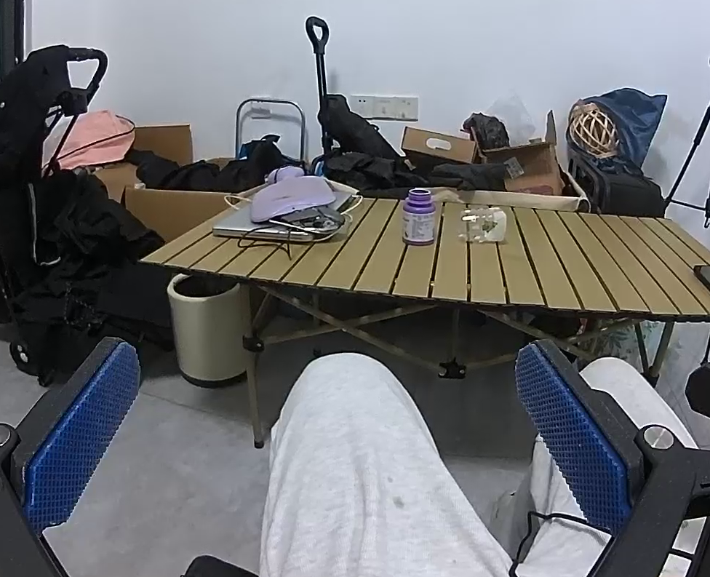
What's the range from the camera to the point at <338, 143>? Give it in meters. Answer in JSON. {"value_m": 1.42}
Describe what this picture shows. A slatted folding table with a few items on it stands in a cluttered room with boxes and bags along a white wall, while someone in light pants sits in front of it between two blue gripper fingers.
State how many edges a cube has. A cube has twelve edges.
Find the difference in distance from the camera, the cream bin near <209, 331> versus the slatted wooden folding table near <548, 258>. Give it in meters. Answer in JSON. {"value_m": 0.33}
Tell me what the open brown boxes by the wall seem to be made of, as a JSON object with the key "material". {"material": "cardboard"}
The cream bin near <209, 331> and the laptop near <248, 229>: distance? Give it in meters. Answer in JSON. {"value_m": 0.36}
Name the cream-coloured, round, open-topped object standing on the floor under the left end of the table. A trash bin
